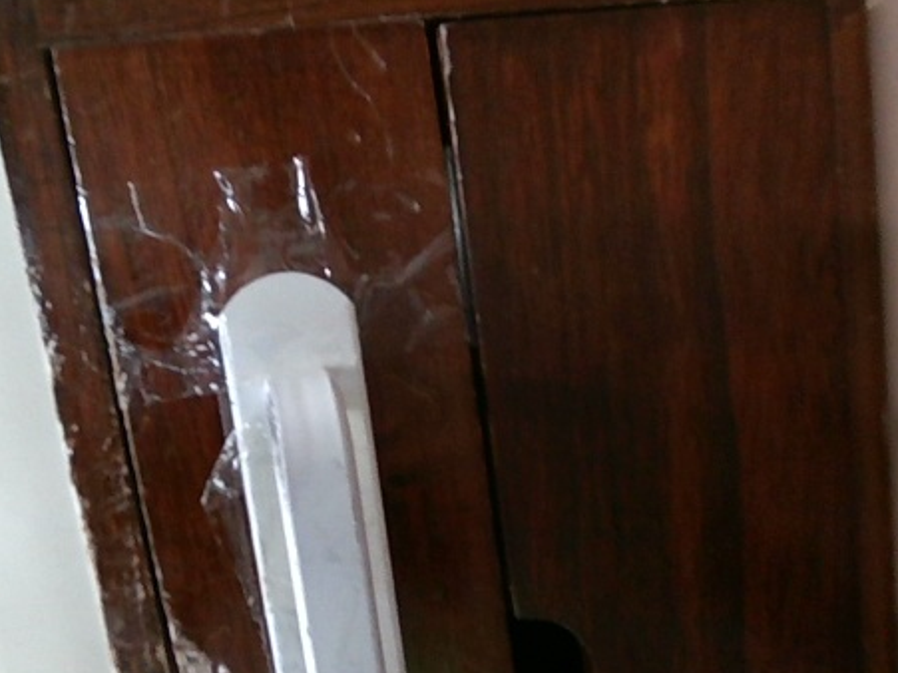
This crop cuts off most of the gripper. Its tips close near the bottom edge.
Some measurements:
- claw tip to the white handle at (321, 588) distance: 2.6 centimeters
